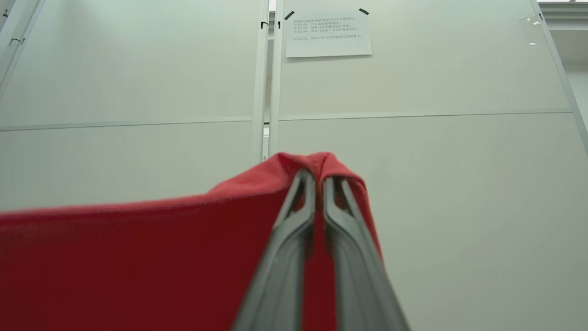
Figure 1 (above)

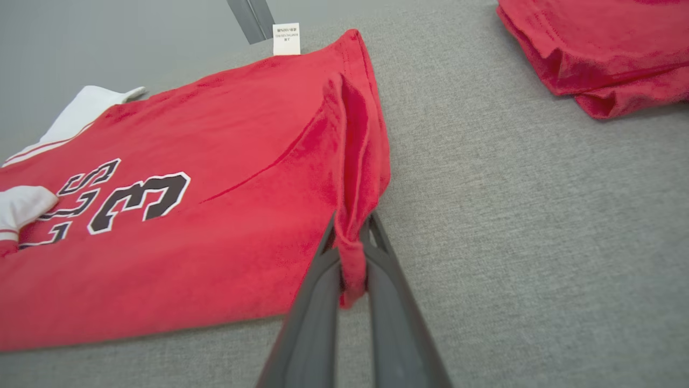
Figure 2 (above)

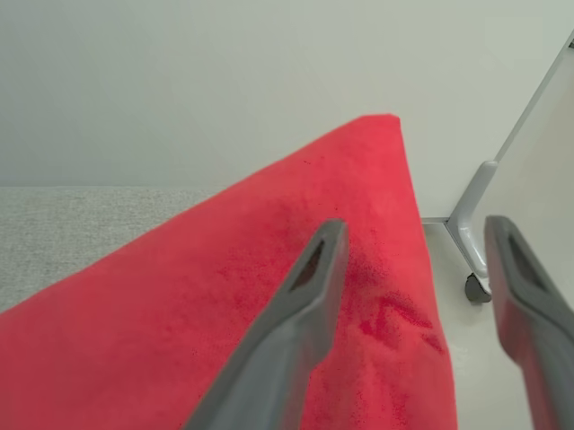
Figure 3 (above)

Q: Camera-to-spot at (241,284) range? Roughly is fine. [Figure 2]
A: Approx. 0.14 m.
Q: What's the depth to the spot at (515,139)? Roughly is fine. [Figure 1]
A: Approx. 0.85 m.
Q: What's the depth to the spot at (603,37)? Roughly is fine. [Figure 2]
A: Approx. 0.15 m.
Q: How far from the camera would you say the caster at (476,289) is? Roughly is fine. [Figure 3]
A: Approx. 0.80 m.
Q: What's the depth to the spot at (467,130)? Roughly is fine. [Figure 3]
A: Approx. 0.75 m.
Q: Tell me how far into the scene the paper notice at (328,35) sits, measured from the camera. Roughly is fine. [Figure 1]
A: Approx. 1.04 m.
